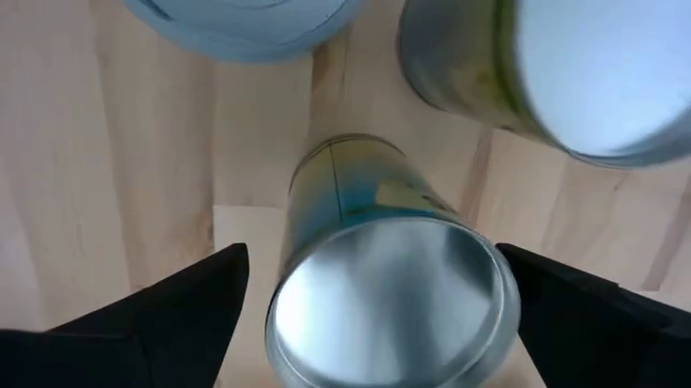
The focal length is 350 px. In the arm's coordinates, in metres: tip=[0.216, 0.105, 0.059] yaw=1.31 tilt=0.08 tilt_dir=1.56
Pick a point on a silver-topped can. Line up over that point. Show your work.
Silver-topped can: pixel (390, 307)
Where the gripper would land: (377, 254)
Gap right in the image ~ 0.001 m
Gap up in the image ~ -0.008 m
Image right, in the arm's axes = (cos(yaw), sin(yaw)) = (cos(1.31), sin(1.31)) = (0.258, 0.966)
Image up, in the arm's axes = (-sin(yaw), cos(yaw)) = (-0.966, 0.258)
Move = gap right * image right + gap up * image up = 0.001 * (0.258, 0.966) + (-0.008) * (-0.966, 0.258) = (0.008, -0.001) m
Goal = tip + move = (0.216, 0.105) + (0.008, -0.001) = (0.224, 0.104) m
Length of the move = sqrt(0.008**2 + (-0.001)**2) = 0.008 m
Lined up before moving (within 0.02 m)? 0.008 < 0.02, so yes
